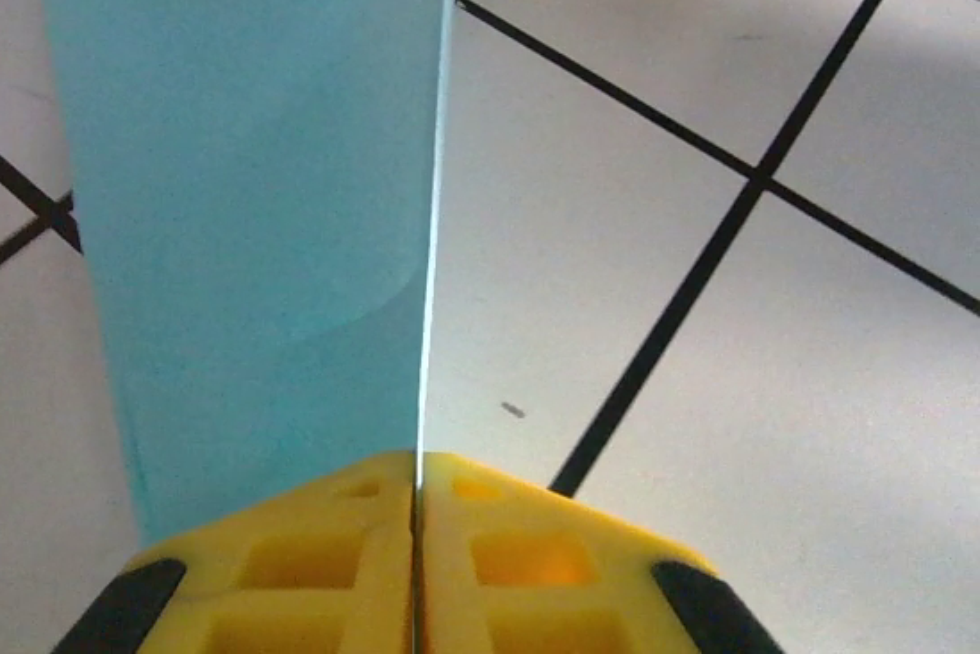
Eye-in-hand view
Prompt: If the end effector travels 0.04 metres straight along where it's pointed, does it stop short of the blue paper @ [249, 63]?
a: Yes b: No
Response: a

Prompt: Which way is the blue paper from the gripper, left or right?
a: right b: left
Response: b

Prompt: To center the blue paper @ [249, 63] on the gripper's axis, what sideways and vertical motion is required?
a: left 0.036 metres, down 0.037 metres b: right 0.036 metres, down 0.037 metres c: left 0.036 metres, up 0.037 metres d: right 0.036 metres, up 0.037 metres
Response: c

